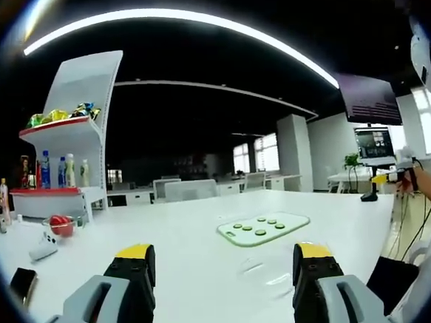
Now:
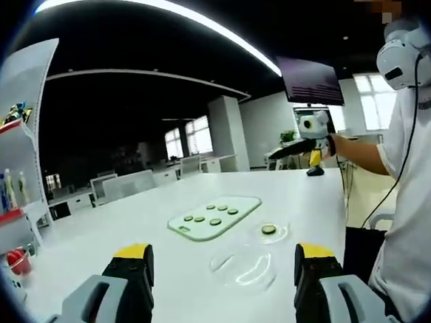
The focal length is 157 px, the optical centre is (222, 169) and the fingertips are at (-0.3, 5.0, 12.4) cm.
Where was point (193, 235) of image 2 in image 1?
[236, 240]
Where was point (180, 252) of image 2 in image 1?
[219, 252]
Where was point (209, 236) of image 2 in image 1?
[251, 243]
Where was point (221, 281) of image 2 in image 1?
[247, 284]
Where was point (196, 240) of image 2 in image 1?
[238, 245]
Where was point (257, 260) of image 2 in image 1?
[286, 271]
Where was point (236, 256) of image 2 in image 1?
[268, 264]
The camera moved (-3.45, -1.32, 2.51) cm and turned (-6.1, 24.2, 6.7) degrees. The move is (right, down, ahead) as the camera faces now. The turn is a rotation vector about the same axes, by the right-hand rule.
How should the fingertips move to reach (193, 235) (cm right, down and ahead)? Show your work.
Match in image 1: (236, 240)
Lens distortion: too large to triangulate
Depth ~ 35.5 cm
Right of the camera ~ -7.2 cm
Down from the camera ~ 16.0 cm
From the fingertips = (right, down, depth) - fingertips = (-7.2, 16.0, 35.5) - (-0.3, 5.0, 12.4) = (-6.9, 11.0, 23.1) cm
Would closing now pinch that exact spot? no
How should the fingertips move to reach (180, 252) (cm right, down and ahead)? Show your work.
Match in image 1: (219, 252)
Lens distortion: too large to triangulate
Depth ~ 29.6 cm
Right of the camera ~ -9.2 cm
Down from the camera ~ 17.8 cm
From the fingertips = (right, down, depth) - fingertips = (-9.2, 17.8, 29.6) - (-0.3, 5.0, 12.4) = (-8.9, 12.8, 17.2) cm
Would closing now pinch that exact spot? no
